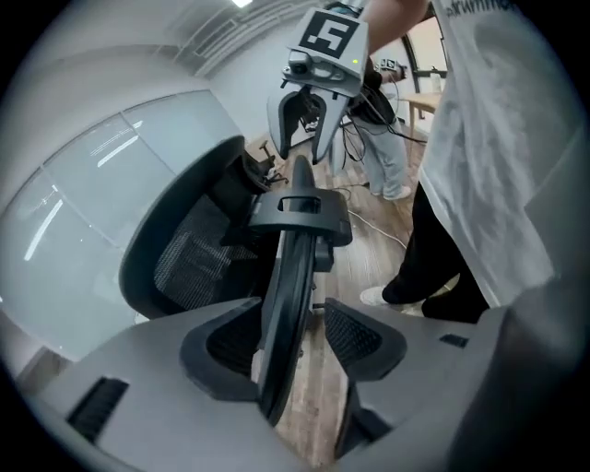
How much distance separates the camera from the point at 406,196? 101.7 cm
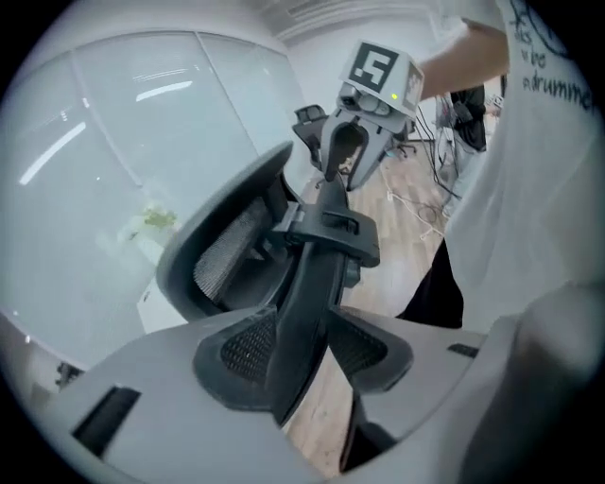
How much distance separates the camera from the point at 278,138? 149.2 cm
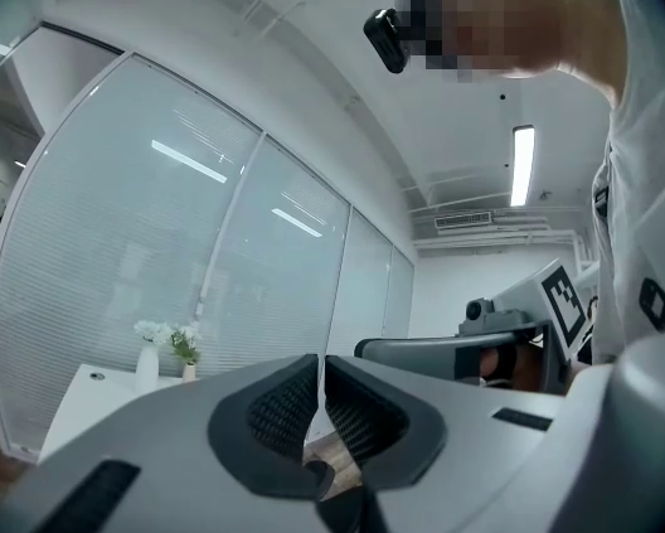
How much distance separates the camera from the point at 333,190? 161.2 cm
